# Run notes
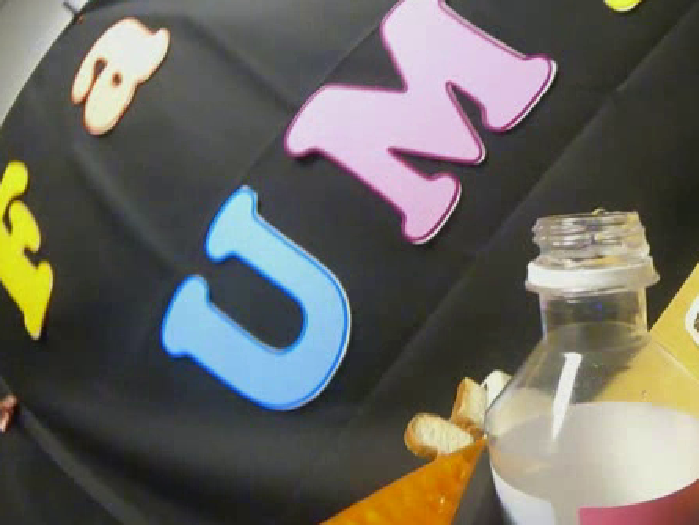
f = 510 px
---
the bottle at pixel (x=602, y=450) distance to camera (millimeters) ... 93
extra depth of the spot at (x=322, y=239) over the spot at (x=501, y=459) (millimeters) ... 673
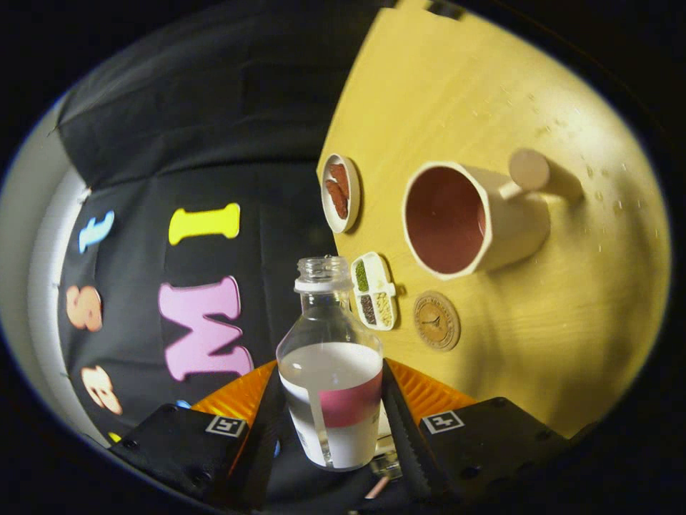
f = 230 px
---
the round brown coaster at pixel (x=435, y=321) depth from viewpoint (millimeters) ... 328
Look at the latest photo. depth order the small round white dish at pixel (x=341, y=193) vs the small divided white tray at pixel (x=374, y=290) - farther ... small round white dish
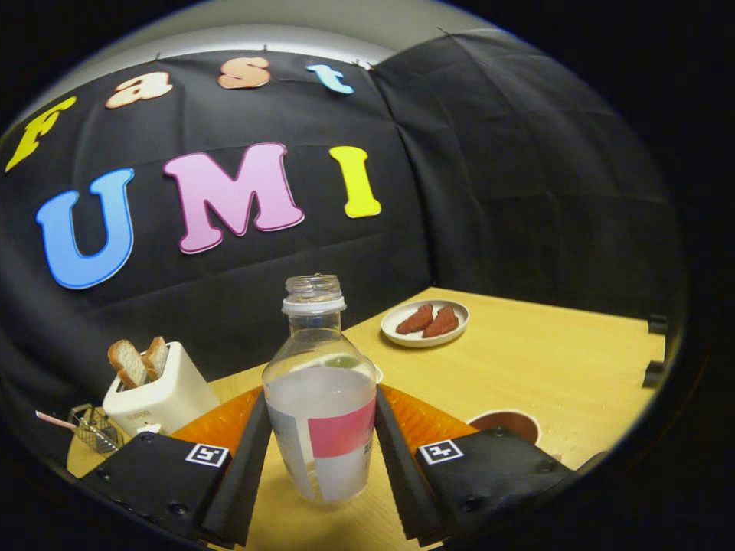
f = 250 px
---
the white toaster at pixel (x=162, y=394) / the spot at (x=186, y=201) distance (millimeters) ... 526
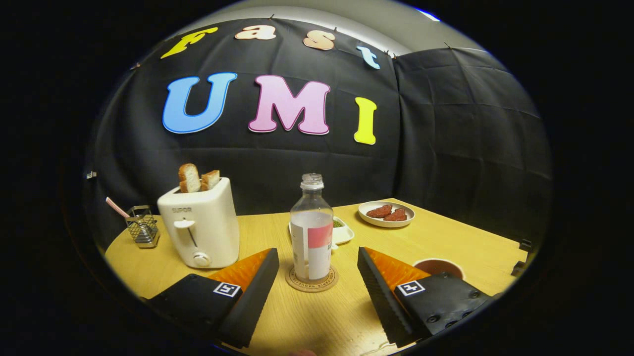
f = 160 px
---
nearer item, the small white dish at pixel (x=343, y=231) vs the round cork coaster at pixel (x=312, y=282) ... round cork coaster
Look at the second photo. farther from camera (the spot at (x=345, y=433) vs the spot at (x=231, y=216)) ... spot at (x=231, y=216)
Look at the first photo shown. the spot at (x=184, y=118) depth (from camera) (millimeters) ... 866
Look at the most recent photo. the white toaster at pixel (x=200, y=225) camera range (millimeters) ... 193
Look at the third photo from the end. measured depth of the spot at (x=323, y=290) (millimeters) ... 114
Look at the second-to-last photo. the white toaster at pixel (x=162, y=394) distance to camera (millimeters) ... 169
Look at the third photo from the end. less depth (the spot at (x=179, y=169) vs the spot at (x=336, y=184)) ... spot at (x=336, y=184)
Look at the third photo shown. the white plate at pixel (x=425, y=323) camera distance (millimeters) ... 560
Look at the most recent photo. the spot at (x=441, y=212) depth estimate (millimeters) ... 863
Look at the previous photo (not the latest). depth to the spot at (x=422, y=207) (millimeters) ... 1117
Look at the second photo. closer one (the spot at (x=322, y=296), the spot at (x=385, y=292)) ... spot at (x=322, y=296)
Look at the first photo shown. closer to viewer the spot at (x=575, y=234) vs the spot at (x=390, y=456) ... spot at (x=575, y=234)
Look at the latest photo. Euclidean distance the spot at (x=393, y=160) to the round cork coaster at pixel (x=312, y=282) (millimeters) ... 1029
